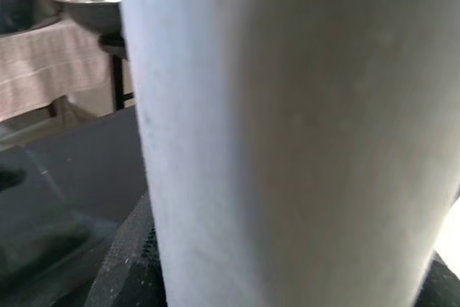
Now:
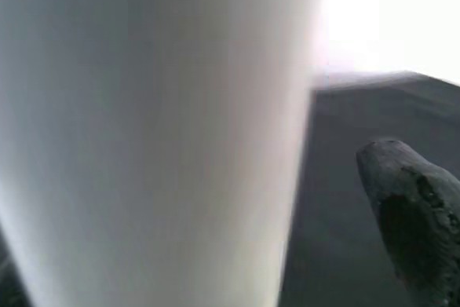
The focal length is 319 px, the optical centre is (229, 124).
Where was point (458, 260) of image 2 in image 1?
out of view
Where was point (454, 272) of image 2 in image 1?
out of view
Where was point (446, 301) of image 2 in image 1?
on the gripper
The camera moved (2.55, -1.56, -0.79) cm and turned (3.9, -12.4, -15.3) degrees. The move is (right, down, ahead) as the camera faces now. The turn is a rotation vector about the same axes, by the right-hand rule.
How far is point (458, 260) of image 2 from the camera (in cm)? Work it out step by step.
Same point in image 1: out of view, so can't triangulate
Depth ≈ 5.8 cm
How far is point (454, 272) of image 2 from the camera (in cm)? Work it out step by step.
Same point in image 1: out of view, so can't triangulate
Depth ≈ 5.9 cm
